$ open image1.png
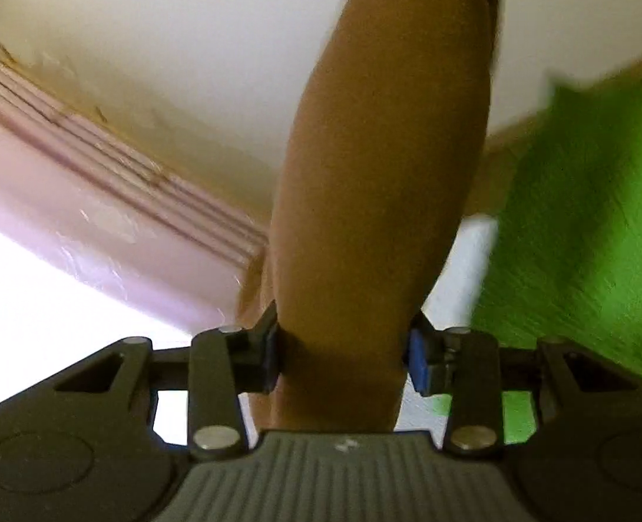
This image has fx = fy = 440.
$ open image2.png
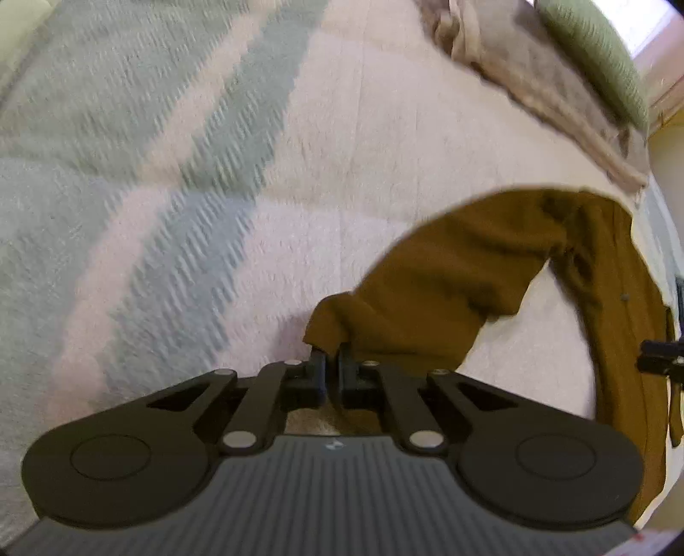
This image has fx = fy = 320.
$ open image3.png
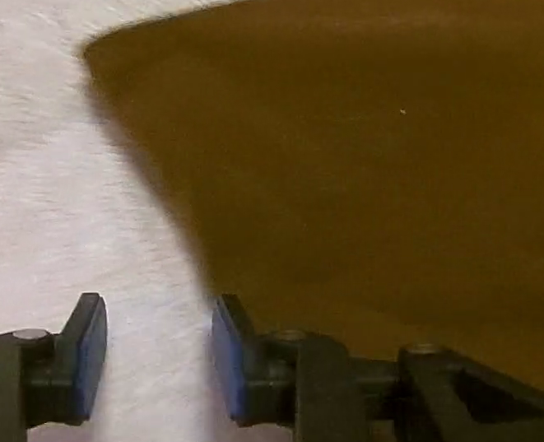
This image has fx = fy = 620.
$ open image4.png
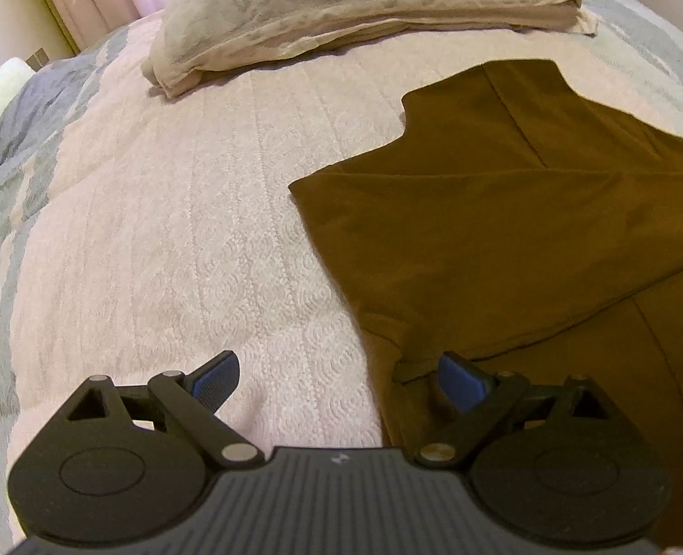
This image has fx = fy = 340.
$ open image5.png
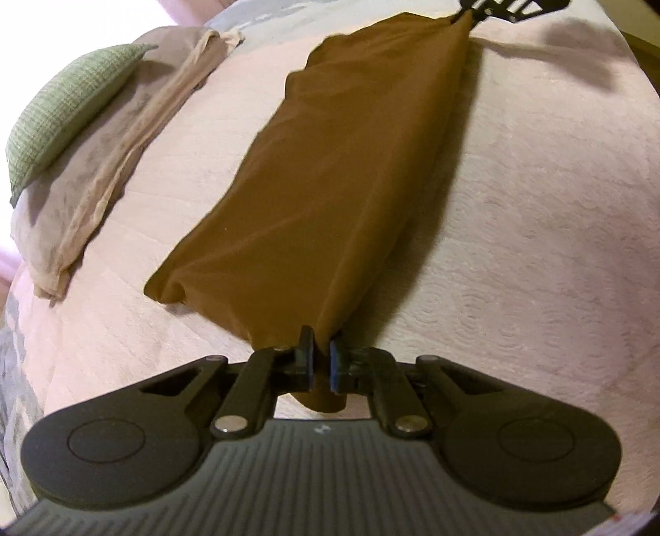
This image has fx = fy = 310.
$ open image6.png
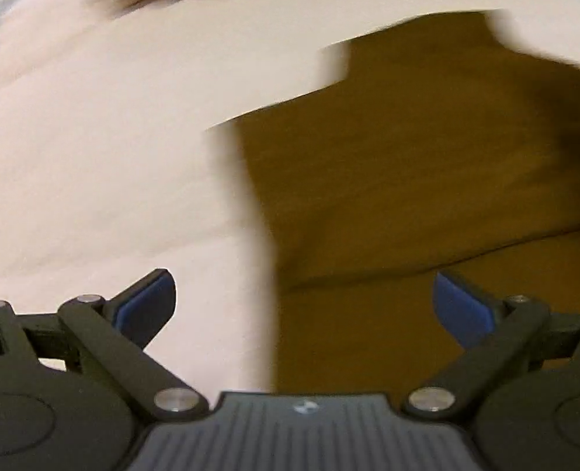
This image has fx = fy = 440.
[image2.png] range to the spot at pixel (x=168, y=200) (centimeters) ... 17.5
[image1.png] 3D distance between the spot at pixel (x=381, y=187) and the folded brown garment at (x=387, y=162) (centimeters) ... 0.6
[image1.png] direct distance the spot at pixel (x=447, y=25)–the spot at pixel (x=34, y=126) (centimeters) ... 160.1
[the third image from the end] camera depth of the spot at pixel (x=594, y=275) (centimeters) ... 18.3
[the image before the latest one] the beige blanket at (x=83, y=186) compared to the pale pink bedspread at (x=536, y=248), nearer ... pale pink bedspread
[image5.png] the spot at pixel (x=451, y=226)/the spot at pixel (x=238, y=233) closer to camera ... spot at pixel (x=451, y=226)
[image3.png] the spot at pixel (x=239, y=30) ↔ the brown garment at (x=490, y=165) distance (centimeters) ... 10.9
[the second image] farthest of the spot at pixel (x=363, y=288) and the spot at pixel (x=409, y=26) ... spot at pixel (x=409, y=26)
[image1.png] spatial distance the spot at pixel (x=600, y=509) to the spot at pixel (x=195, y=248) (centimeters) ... 163.9
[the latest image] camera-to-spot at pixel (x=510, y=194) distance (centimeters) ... 32.5
